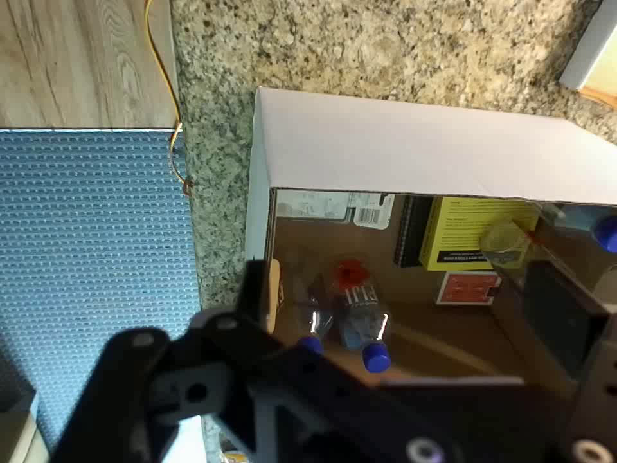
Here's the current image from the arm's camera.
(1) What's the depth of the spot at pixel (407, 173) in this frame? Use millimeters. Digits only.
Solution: 359
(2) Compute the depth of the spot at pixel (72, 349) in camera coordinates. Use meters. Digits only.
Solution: 1.812
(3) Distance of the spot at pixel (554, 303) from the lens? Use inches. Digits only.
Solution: 5.5
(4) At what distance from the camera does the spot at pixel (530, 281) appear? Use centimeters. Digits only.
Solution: 15.6
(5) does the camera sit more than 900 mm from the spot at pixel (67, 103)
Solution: Yep
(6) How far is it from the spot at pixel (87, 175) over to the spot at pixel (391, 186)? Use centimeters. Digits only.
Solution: 134.5
